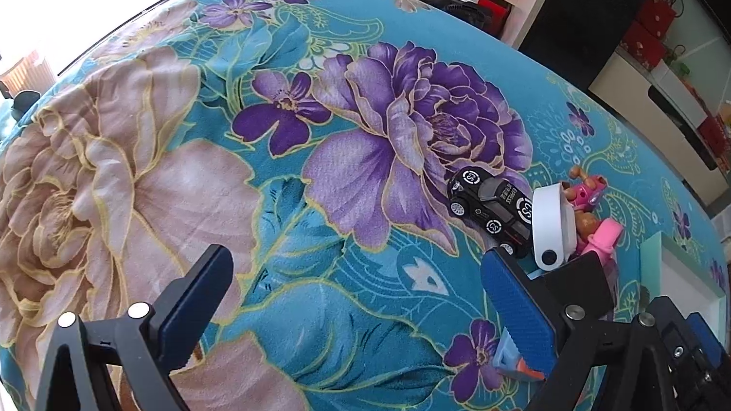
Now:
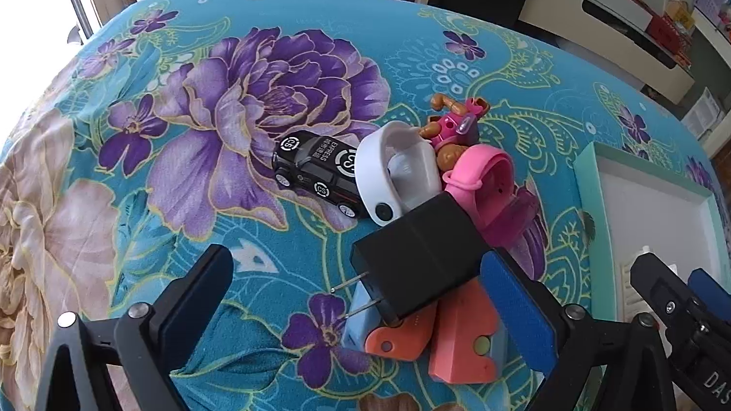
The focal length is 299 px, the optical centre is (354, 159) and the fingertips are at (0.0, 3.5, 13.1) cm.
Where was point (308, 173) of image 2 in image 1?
[488, 209]
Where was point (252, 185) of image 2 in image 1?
[427, 206]
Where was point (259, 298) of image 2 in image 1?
[430, 317]
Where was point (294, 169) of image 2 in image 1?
[476, 202]
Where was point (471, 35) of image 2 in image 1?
[585, 112]
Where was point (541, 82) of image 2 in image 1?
[628, 169]
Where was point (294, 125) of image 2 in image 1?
[461, 157]
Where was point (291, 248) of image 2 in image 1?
[460, 274]
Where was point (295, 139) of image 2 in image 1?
[475, 174]
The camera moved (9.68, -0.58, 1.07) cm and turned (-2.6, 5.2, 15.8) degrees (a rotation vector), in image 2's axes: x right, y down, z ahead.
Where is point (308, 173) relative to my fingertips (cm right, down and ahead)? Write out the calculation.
Same point in image 1: (488, 209)
Lens distortion: too large to triangulate
Estimated depth ≈ 16.5 cm
Right of the camera = (x − centre x) × depth / focal length = (308 − 354) × 16.5 / 299 = -2.5 cm
Down from the camera = (y − centre y) × depth / focal length = (173 − 159) × 16.5 / 299 = 0.8 cm
From the fingertips = (right, down, depth) − fingertips = (-2.5, 0.8, 16.5) − (0.0, 3.5, 13.1) = (-2.5, -2.7, 3.4) cm
Would the fingertips close on that exact spot? no
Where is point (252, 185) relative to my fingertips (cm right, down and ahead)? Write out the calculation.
Same point in image 1: (427, 206)
Lens distortion: small
With the camera's turn undone = (427, 206) rotated by (2.6, -5.2, -15.8) degrees = (407, 174)
Parallax in x = 407 − 252 = 155 px
Pixels from centre = 407 − 354 = 53 px
Depth = (focal length × move right − pixels from centre × move ahead) / parallax = (299 × 9.68 − 53 × 1.07) / 155 = (2894.32 − 56.71) / 155 = 2837.61 / 155 = 18.3 cm
Right of the camera ≈ -6.5 cm
Down from the camera ≈ 1.6 cm
From the fingertips = (right, down, depth) − fingertips = (-6.5, 1.6, 18.3) − (0.0, 3.5, 13.1) = (-6.5, -1.9, 5.2) cm
Would the fingertips close on that exact spot? no
